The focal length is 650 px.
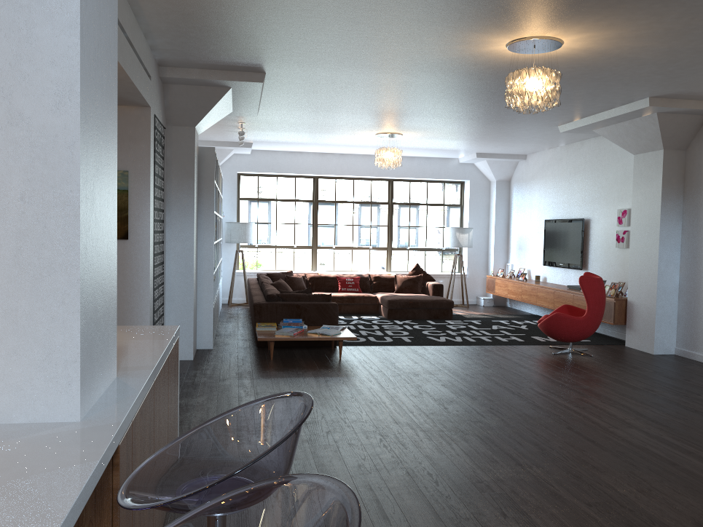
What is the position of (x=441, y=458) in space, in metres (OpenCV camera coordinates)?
(0.58, 1.26, 4.17)

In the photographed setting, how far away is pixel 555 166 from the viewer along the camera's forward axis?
11.3 metres

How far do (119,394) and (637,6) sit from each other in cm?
405

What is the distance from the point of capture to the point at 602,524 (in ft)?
10.7

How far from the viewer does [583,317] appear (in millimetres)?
7755

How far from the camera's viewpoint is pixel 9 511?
132 cm

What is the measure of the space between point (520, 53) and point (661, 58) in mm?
1253

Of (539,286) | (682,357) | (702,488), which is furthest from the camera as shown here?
(539,286)

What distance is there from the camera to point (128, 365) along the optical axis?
8.97 ft

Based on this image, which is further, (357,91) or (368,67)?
(357,91)

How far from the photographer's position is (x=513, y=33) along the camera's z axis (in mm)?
4962

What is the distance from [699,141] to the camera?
776 centimetres

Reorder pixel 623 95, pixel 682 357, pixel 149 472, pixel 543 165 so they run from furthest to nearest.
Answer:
pixel 543 165 → pixel 682 357 → pixel 623 95 → pixel 149 472

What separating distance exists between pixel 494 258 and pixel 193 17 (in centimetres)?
950

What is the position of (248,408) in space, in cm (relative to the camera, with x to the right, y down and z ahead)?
(-30, 42, 186)

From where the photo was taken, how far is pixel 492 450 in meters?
4.35

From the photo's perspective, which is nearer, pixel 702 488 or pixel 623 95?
pixel 702 488

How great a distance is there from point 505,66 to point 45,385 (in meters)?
5.12

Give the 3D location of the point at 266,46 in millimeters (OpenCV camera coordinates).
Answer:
(-710, -1826, 5430)

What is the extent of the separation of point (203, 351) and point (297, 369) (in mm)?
1479

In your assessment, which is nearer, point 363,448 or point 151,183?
point 363,448

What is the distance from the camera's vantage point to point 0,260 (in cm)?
187

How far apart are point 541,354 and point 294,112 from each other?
439 cm
